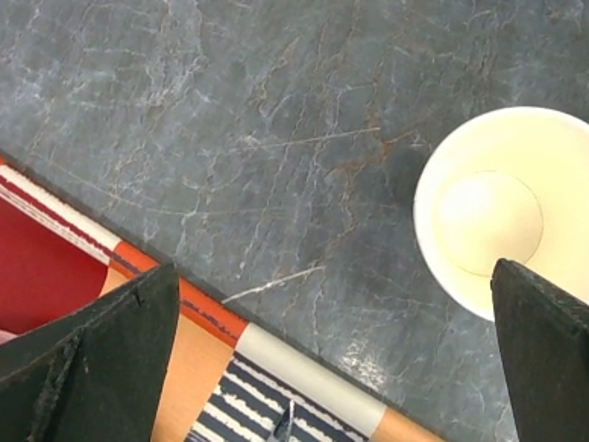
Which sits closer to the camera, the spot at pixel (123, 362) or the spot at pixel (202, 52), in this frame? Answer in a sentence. Pretty sure it's the spot at pixel (123, 362).
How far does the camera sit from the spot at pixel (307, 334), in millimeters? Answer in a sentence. It's about 358 millimeters away.
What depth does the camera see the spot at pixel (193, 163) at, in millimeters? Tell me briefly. 375 millimeters or so.
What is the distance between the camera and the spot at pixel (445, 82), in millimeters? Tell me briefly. Close to 349 millimeters.
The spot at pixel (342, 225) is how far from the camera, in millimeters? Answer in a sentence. It's 357 millimeters away.
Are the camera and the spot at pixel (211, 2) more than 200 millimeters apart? Yes.
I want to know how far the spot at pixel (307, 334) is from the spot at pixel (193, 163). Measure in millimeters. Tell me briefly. Somewhere around 126 millimeters.
